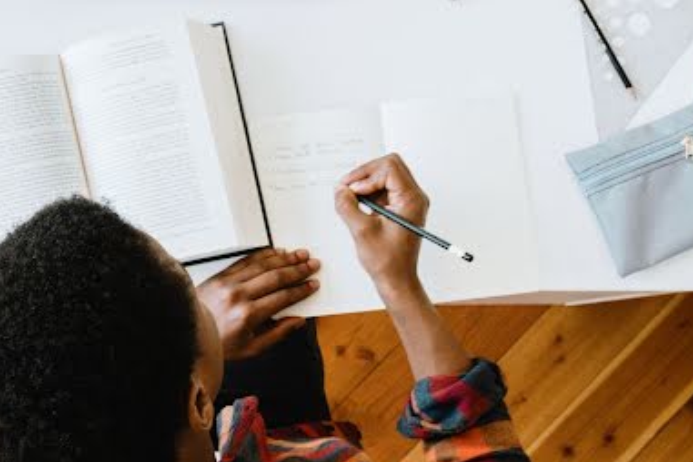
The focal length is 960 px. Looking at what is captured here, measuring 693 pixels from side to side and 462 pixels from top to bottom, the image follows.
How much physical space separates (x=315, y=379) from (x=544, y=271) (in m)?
0.31

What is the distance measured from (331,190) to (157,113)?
19 centimetres

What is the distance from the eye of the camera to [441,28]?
1009mm

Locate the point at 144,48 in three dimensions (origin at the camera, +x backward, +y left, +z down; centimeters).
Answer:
(-91, 20, -18)

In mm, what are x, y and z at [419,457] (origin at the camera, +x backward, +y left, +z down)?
(-1561, -116, 366)

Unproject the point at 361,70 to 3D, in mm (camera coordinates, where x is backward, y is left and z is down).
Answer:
(-998, -14, -167)

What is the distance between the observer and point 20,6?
965 mm

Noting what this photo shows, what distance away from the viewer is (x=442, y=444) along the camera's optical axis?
3.05 feet

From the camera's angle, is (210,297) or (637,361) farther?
(637,361)

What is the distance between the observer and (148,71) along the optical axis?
915 mm

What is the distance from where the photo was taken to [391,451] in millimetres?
1561

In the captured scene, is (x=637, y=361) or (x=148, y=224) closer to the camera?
(x=148, y=224)

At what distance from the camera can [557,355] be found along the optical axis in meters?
1.60

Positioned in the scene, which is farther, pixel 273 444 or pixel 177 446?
pixel 273 444

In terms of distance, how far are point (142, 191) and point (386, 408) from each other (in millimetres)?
775

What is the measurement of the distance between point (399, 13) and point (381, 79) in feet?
0.24

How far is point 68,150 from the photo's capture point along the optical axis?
2.97 feet

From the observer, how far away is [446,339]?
0.95 m

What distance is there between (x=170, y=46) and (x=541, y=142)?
0.39m

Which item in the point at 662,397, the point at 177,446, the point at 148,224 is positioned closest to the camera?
the point at 177,446

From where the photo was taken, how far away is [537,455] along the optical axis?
1583mm

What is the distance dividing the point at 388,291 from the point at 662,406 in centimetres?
85

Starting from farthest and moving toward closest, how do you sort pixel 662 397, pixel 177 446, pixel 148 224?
pixel 662 397 → pixel 148 224 → pixel 177 446
